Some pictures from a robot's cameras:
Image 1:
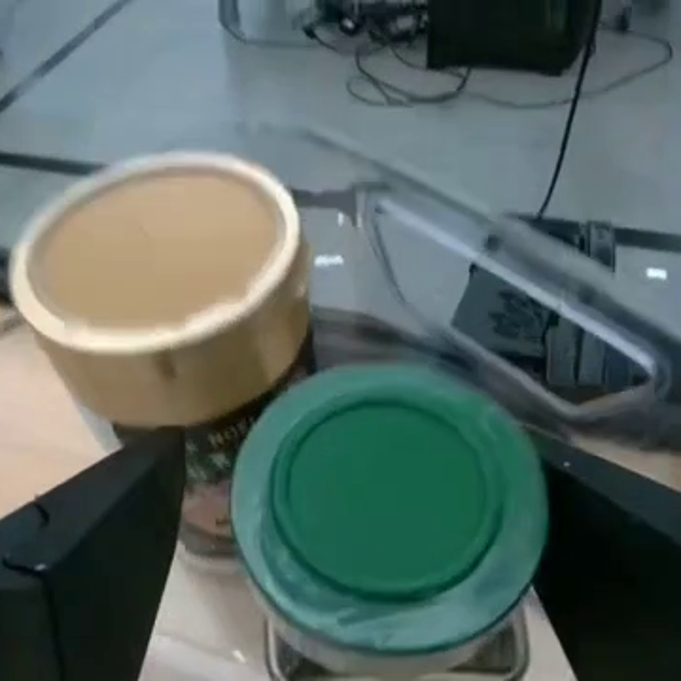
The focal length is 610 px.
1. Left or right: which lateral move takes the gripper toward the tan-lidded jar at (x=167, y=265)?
left
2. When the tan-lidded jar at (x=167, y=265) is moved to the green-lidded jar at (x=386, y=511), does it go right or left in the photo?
right
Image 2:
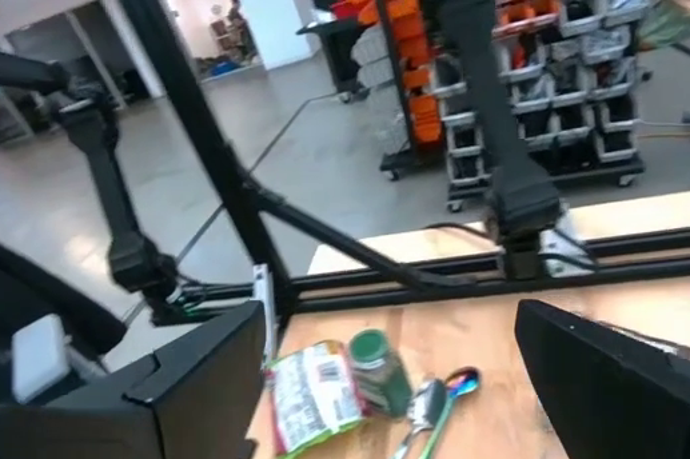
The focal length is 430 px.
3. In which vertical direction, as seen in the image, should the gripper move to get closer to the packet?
down
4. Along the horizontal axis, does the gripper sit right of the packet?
yes
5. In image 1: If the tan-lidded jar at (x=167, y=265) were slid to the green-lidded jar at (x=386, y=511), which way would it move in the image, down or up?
down
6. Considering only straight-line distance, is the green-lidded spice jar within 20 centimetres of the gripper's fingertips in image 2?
no
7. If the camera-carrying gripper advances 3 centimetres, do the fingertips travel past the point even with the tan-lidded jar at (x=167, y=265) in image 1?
yes
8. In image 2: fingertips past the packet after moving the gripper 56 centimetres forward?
yes
